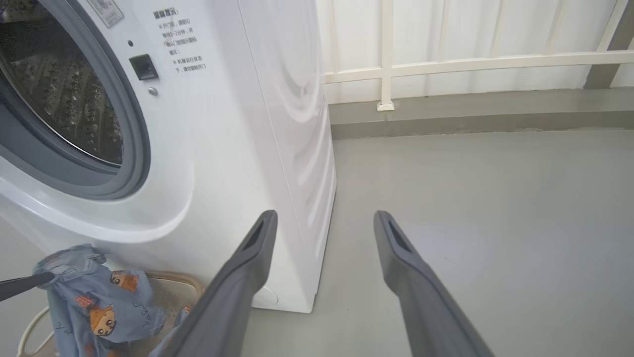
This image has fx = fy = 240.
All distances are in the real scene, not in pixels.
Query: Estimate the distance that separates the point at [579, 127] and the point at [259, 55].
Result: 113.8 cm
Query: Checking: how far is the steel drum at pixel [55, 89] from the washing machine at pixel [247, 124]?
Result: 43.6 cm
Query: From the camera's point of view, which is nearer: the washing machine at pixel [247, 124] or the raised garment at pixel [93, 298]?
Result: the washing machine
